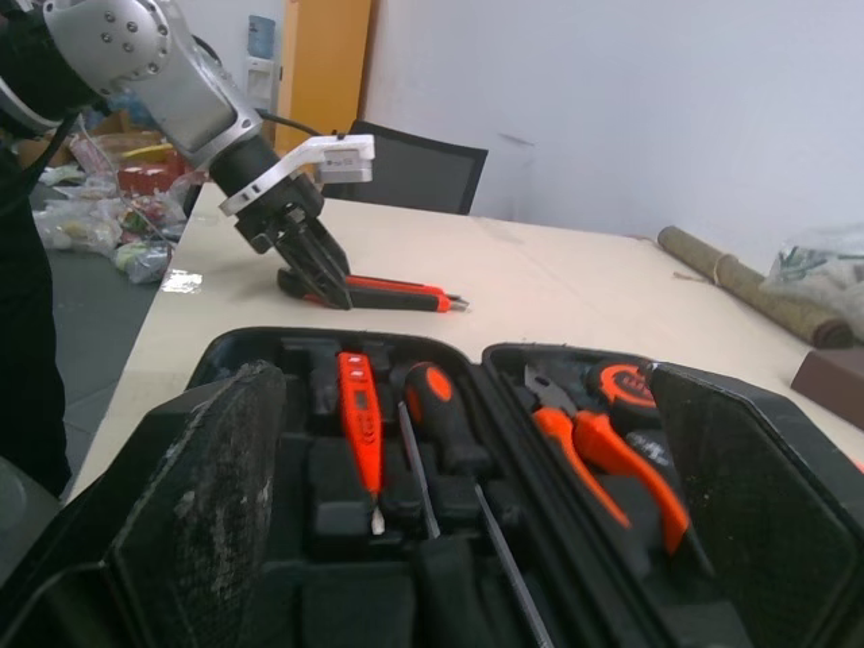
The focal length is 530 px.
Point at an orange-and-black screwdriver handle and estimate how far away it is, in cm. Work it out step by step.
Pixel: (436, 408)
Endpoints: (423, 433), (464, 412)
Apparent span = sqrt((464 - 423)^2 + (433 - 412)^2) = 46 px
True span: about 2.2 cm
Distance from the camera = focal length * true span / apparent span = 530 * 2.2 / 46 = 25.3 cm
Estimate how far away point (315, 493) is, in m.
0.197
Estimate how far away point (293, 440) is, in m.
0.245
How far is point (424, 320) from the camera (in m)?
0.431
